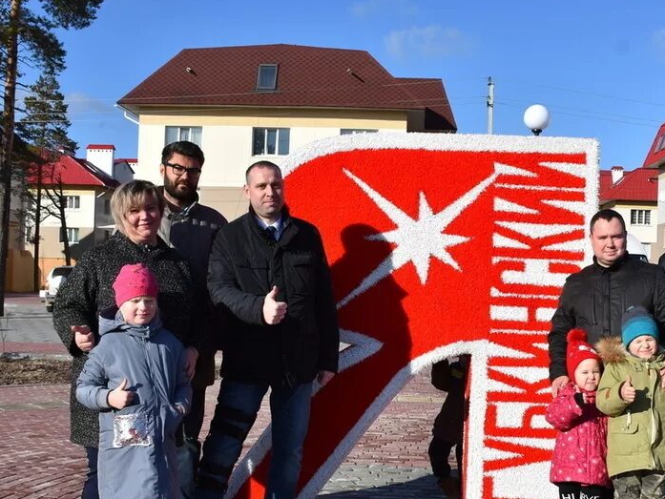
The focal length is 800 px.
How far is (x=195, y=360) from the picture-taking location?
153 inches

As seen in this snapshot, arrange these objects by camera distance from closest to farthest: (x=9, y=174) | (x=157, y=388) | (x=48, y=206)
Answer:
(x=157, y=388) < (x=9, y=174) < (x=48, y=206)

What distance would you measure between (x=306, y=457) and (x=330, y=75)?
111ft

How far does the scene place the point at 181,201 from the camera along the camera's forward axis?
457 centimetres

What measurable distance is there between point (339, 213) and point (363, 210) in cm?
16

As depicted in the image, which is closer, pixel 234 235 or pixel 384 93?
pixel 234 235

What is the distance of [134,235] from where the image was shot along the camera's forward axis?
389 cm

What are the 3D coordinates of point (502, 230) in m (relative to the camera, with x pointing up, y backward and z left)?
(0.12, -4.95, -1.06)

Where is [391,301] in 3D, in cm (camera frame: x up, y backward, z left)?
(-32, -491, -37)

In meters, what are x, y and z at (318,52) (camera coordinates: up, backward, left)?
(9.35, -38.97, 0.64)

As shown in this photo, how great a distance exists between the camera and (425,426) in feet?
28.9

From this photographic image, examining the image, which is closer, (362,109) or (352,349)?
(352,349)

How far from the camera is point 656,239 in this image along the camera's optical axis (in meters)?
46.6

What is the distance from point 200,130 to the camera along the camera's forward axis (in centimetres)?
3617

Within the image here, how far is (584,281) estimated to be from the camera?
168 inches

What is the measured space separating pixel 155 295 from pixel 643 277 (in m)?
2.50

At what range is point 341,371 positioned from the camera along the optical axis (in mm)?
4887

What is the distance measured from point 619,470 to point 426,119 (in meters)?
35.9

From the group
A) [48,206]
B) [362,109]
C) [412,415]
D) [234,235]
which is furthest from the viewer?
[48,206]

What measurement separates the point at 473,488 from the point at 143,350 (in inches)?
91.1

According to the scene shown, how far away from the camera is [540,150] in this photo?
16.5ft

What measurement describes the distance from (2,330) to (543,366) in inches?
681

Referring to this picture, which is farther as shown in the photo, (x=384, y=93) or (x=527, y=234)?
(x=384, y=93)
